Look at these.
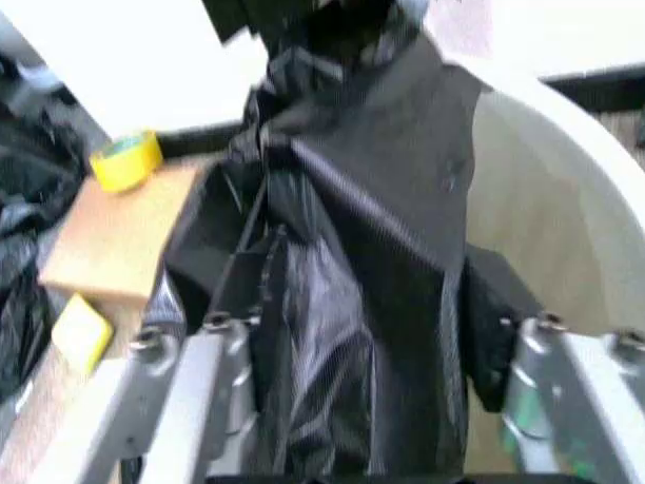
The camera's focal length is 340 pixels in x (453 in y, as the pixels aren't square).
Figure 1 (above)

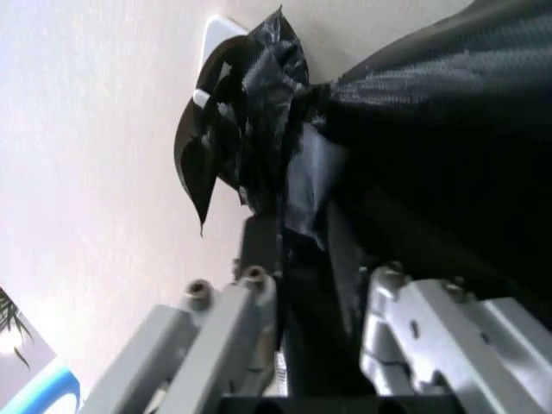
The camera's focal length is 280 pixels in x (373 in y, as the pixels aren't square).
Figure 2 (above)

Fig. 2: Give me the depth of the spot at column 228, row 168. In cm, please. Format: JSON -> {"result_cm": 14}
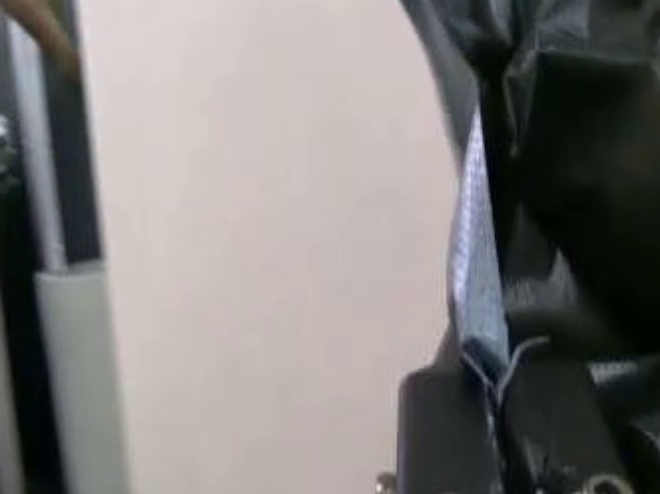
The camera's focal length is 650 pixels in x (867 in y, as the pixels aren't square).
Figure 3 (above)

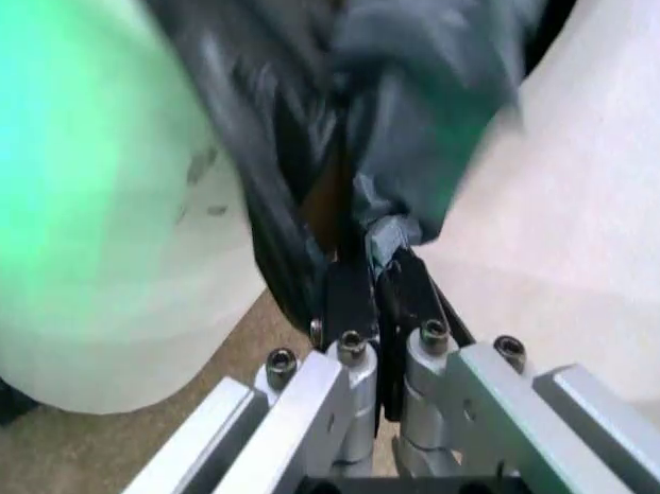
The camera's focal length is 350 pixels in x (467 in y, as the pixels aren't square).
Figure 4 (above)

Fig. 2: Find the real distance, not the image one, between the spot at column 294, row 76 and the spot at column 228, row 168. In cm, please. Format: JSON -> {"result_cm": 5}
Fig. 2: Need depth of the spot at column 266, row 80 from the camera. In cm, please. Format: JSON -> {"result_cm": 13}
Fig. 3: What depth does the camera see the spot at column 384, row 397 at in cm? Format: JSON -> {"result_cm": 46}
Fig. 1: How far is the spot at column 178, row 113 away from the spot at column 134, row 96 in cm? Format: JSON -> {"result_cm": 9}
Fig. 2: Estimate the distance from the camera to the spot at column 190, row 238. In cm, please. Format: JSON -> {"result_cm": 26}
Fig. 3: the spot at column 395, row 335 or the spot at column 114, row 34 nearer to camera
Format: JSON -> {"result": "spot at column 395, row 335"}
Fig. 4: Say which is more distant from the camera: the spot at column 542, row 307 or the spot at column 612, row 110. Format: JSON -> {"result": "spot at column 542, row 307"}
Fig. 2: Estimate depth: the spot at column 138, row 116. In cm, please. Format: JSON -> {"result_cm": 24}
